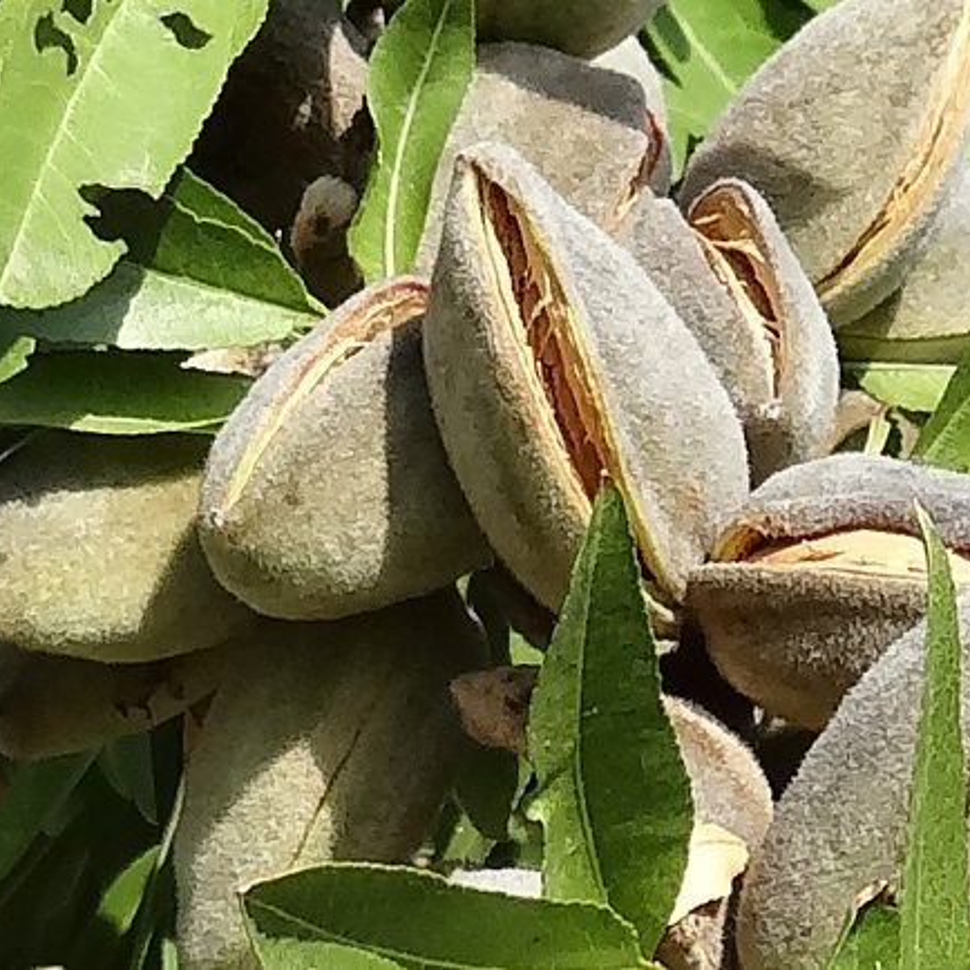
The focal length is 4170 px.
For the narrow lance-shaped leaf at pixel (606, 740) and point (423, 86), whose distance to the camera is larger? Point (423, 86).
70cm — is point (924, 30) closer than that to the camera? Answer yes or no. Yes.
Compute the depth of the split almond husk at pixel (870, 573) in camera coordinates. 31.4cm.
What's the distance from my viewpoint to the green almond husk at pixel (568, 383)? 31.9cm.
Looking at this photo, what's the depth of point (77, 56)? 34.8cm.
